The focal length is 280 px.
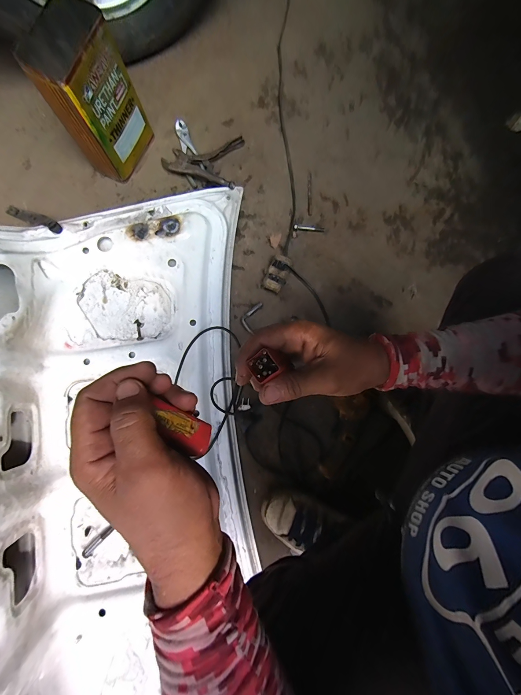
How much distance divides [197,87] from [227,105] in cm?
11.9

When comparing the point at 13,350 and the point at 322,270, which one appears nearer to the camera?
the point at 13,350

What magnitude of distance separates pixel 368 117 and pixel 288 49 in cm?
38.4

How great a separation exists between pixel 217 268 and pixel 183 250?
0.09 metres

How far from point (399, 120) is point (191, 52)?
65.8 cm

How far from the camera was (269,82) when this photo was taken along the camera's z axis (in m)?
0.82

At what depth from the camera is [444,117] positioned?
0.80m

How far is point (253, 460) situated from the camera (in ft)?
2.00

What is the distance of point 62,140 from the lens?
2.483 ft

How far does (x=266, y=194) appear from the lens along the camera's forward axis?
2.414ft

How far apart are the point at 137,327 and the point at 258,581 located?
1.809ft

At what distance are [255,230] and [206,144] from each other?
30.4 centimetres

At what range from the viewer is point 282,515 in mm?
577

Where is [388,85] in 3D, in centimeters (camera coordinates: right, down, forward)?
(38.7, -79.3, 84.1)

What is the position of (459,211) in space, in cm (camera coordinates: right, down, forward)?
(52.6, -35.9, 73.5)

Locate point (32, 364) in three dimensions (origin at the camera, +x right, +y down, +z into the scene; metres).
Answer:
(-0.458, 0.034, 0.557)

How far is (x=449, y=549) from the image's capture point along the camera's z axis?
22.5 cm

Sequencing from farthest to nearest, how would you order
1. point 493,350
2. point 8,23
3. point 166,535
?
point 8,23 > point 493,350 > point 166,535

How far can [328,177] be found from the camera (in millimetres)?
761

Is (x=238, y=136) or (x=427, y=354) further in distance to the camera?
(x=238, y=136)

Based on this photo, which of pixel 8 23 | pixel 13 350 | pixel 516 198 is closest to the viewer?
pixel 13 350

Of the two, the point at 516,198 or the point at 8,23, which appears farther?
the point at 516,198

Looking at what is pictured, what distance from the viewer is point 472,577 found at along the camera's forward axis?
19.7cm
